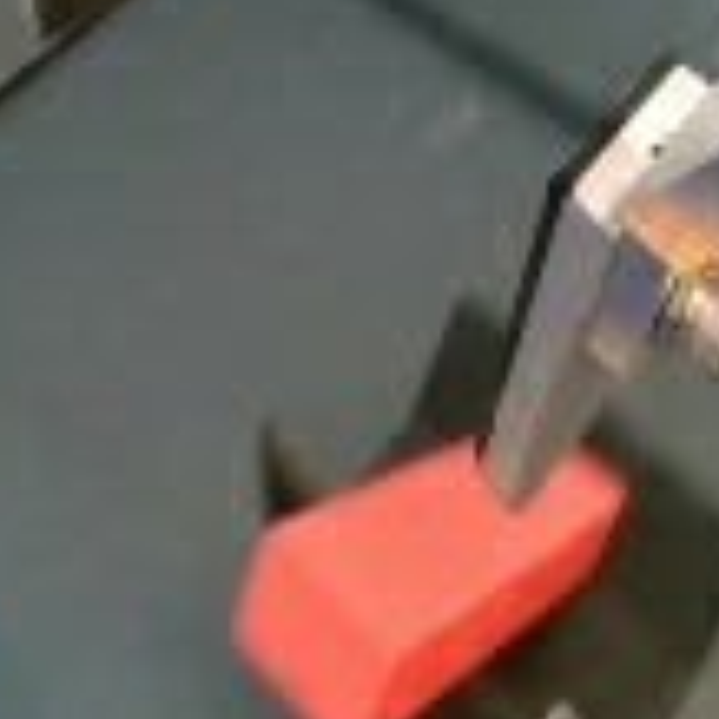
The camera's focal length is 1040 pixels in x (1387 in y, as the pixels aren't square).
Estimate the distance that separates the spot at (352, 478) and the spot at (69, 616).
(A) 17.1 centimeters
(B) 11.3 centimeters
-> B
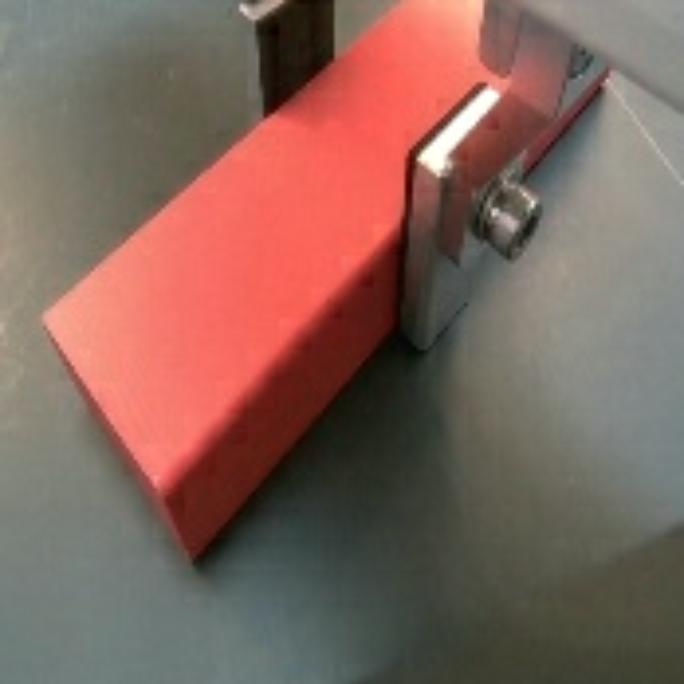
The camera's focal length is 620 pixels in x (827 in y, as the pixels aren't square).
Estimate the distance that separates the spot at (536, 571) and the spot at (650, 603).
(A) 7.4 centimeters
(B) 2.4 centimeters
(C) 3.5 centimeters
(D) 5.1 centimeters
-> B
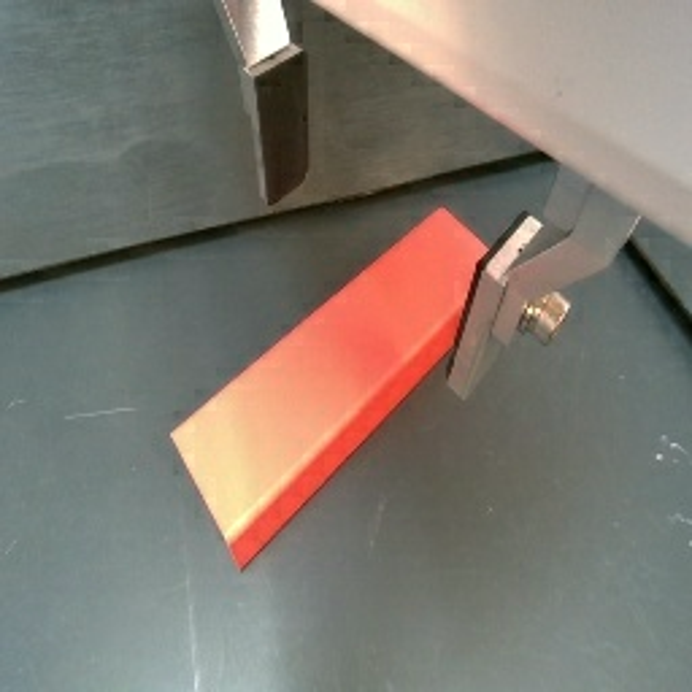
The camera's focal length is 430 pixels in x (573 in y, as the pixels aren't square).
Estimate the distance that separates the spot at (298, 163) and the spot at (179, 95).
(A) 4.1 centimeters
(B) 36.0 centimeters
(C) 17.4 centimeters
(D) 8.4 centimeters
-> D
